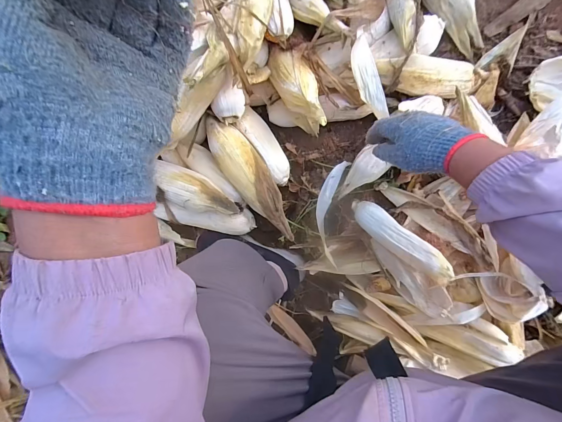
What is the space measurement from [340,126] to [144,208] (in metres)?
0.540

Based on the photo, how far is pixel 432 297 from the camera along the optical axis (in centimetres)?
61.1

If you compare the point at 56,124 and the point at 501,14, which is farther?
the point at 501,14

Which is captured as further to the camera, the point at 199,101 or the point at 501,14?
the point at 501,14

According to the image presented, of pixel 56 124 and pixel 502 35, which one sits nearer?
pixel 56 124

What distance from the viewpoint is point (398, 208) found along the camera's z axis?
60.4 cm

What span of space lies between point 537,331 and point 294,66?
0.715 m

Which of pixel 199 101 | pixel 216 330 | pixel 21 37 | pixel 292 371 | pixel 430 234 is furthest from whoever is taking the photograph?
pixel 430 234

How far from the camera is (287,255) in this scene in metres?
0.679

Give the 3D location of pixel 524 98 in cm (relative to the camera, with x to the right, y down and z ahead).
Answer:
(46.7, -21.5, 56.2)

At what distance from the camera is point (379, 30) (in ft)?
1.816

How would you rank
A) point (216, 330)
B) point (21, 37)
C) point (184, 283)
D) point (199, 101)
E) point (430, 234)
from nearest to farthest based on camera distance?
1. point (21, 37)
2. point (184, 283)
3. point (216, 330)
4. point (199, 101)
5. point (430, 234)

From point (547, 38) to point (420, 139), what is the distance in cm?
48.4

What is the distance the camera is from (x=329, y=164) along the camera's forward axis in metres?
0.633

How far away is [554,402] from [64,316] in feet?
1.550

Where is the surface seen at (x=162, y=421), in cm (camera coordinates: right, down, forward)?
(-7.3, 13.0, 18.0)

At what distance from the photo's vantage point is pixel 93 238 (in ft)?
0.494

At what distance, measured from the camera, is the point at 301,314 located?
71.9cm

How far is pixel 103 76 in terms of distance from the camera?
16.0 centimetres

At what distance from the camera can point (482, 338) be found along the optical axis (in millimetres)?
574

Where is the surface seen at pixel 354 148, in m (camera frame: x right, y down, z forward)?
(0.153, -0.130, 0.613)

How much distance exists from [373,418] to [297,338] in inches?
20.52

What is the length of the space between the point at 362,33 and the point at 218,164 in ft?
1.184
